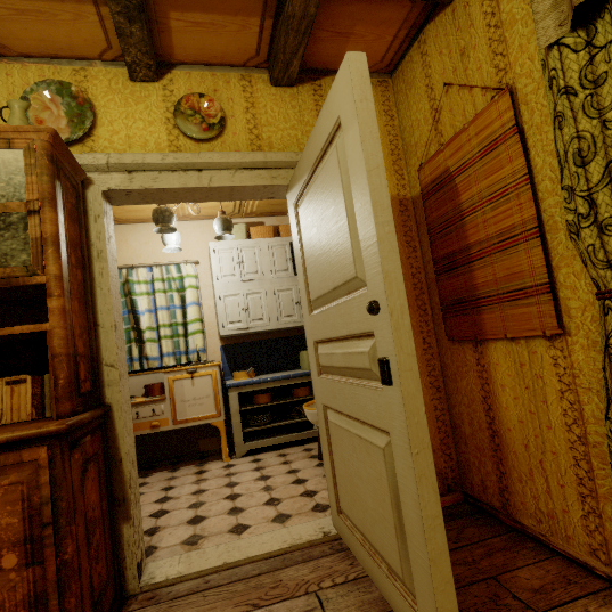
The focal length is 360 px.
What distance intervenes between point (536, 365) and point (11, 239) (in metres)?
2.37

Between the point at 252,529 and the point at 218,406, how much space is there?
1745 mm

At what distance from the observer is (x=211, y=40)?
6.96ft

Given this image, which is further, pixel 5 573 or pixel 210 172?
pixel 210 172

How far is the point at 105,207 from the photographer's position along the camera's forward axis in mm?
2048

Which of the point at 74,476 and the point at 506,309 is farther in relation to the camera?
the point at 506,309

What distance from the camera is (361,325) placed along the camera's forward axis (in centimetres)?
144

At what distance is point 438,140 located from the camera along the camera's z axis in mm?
2219

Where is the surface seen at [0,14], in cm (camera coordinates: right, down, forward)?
(-150, -143, 178)

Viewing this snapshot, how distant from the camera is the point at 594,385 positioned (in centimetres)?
147

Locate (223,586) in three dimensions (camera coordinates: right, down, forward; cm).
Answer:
(-41, 138, 176)

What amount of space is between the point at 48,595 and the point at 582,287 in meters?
2.28

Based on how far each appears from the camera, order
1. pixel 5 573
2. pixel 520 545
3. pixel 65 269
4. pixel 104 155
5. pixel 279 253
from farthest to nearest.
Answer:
pixel 279 253 → pixel 104 155 → pixel 520 545 → pixel 65 269 → pixel 5 573

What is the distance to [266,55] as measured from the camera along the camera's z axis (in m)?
2.29

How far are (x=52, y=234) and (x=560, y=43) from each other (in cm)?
207

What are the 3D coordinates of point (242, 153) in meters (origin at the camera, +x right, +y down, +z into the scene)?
(-0.39, -0.91, 2.19)

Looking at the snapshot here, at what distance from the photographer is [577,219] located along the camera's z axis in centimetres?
135

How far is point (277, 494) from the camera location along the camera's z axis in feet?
9.22

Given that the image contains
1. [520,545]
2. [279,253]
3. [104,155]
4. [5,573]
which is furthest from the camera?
[279,253]

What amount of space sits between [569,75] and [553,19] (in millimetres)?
209

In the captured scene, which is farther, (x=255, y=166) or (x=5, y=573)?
(x=255, y=166)

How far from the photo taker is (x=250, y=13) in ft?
6.54

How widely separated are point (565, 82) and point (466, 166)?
662 mm
